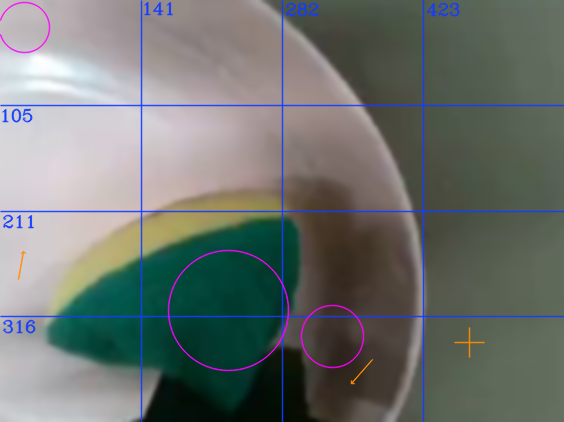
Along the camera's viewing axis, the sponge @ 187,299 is 13.5cm out.
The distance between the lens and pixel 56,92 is 14.1cm.
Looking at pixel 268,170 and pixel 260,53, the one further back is pixel 268,170.
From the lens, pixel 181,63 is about 13.5cm away.
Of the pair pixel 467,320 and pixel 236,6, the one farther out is pixel 467,320.
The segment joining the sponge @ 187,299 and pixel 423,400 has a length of 9.4cm.
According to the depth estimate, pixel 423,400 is 18.5cm from the camera.
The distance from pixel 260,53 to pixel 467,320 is 10.4cm.
